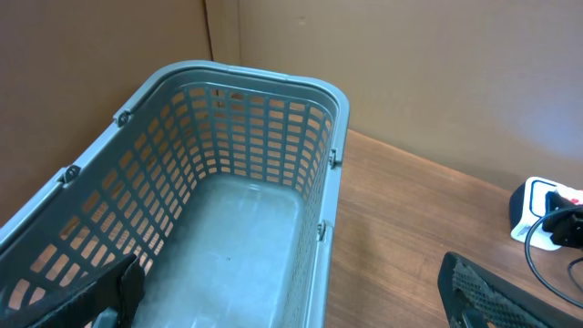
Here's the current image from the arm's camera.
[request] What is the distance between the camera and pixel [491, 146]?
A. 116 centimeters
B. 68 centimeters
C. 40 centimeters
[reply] B.
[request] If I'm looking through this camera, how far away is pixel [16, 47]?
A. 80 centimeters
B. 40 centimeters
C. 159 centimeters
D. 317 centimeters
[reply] B.
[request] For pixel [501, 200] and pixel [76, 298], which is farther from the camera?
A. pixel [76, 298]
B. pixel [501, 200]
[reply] B.
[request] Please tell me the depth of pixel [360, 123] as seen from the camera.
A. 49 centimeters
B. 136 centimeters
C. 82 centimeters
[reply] C.
